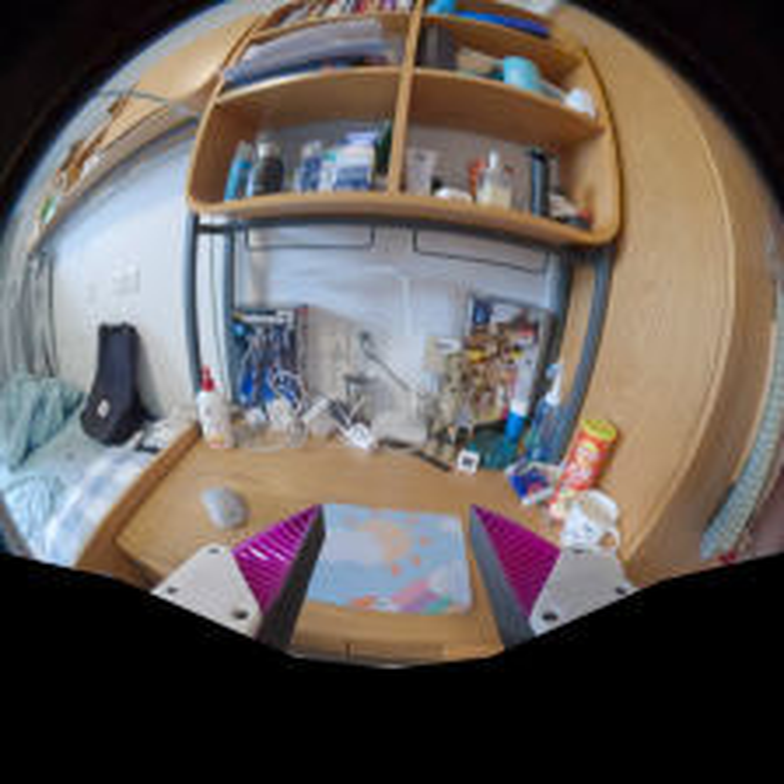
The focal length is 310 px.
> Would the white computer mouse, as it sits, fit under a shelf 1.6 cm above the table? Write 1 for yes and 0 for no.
0
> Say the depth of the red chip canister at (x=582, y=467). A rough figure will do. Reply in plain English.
The scene depth at the red chip canister at (x=582, y=467) is 46 cm.
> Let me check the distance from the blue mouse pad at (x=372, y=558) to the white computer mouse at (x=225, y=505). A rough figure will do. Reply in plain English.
The vector from the blue mouse pad at (x=372, y=558) to the white computer mouse at (x=225, y=505) has a length of 27 cm.
